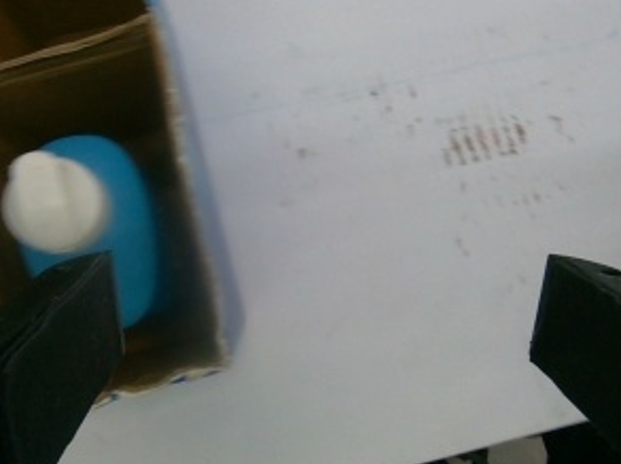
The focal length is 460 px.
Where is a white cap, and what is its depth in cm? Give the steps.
Pixel: (56, 206)
Edges: (42, 248), (69, 159)
Apparent span = √((69 − 42)² + (248 − 159)²) = 93 px
Real span ≈ 3.2 cm
Depth = focal length × real span ÷ apparent span = 460 × 3.2 ÷ 93 = 15.8 cm
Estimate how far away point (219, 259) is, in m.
0.35
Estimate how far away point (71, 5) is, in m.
0.32
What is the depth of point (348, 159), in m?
0.36
